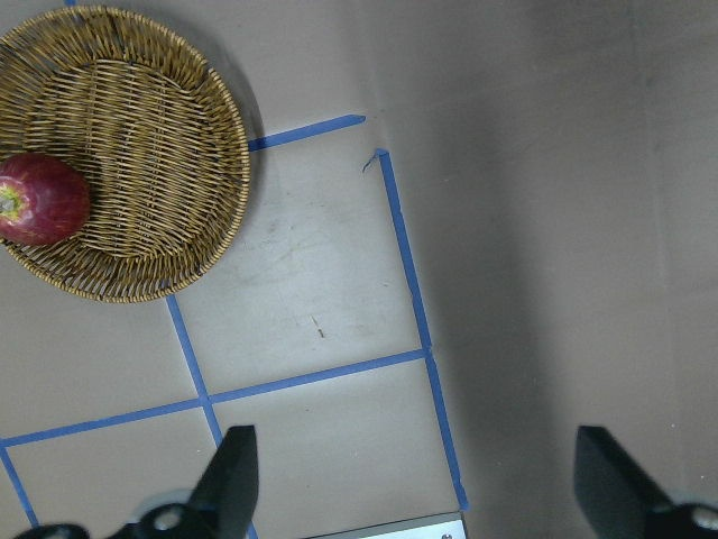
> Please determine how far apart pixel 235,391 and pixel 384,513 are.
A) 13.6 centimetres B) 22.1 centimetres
B
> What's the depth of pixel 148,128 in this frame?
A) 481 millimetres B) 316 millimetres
A
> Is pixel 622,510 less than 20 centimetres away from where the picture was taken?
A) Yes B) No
A
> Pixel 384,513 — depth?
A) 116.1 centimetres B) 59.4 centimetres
B
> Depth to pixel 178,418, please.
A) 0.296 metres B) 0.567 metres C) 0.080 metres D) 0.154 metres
B
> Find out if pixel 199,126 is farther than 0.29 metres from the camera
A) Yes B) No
A
